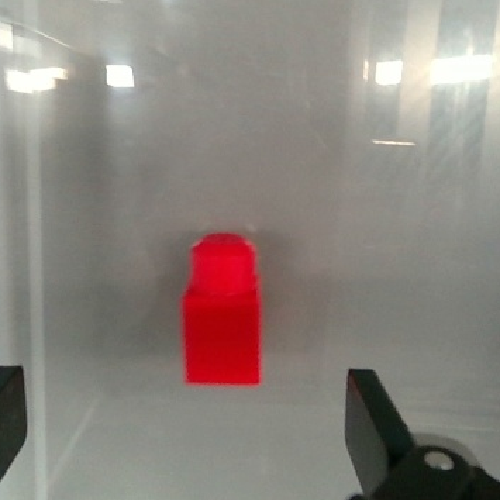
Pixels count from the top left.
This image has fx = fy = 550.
Prompt: Sideways distance, fingertips to the red block located at (220, 304)?
Response: 0.010 meters to the right

Prompt: fingertips to the red block located at (220, 304), forward component along the tool axis only?
Response: roughly 0.049 meters

